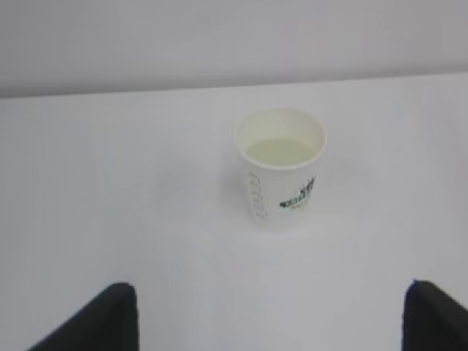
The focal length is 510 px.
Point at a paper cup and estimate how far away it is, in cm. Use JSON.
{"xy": [280, 143], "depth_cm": 51.8}
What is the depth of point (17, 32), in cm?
64.0
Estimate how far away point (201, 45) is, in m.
0.678
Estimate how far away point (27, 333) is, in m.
0.464
